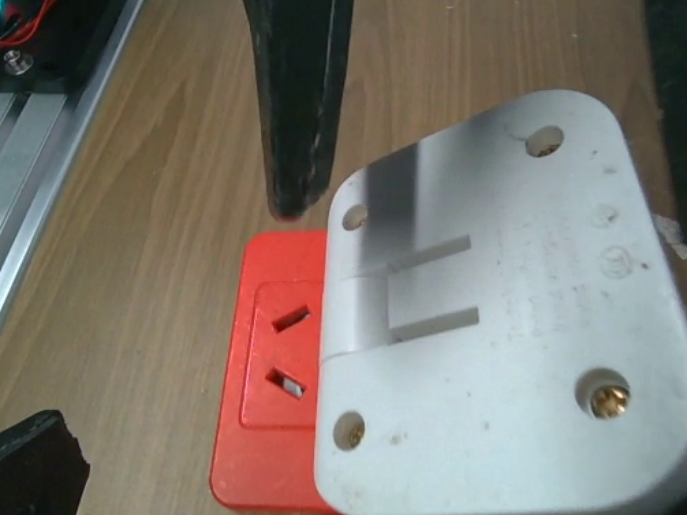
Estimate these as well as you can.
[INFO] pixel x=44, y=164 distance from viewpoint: 25.6 centimeters
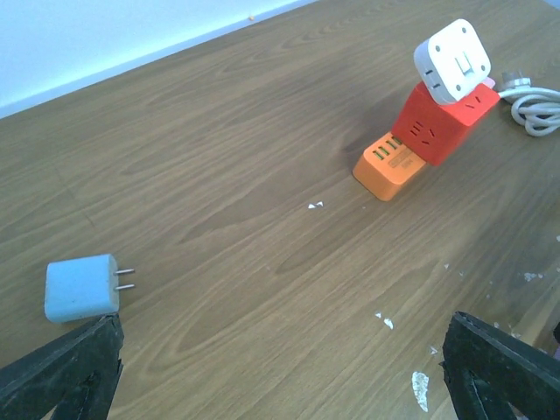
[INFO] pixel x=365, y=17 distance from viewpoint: 50.7 centimeters
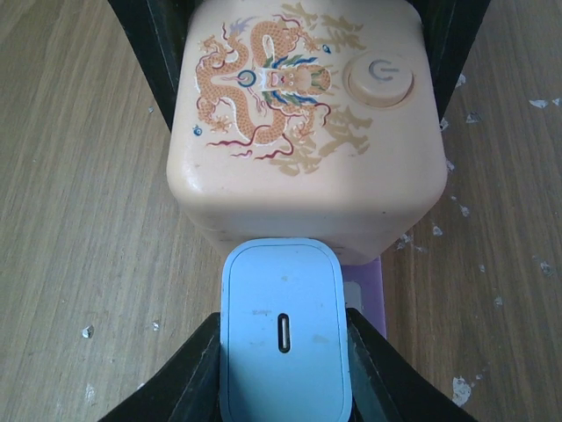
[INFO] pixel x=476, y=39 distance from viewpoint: 19.8 centimeters
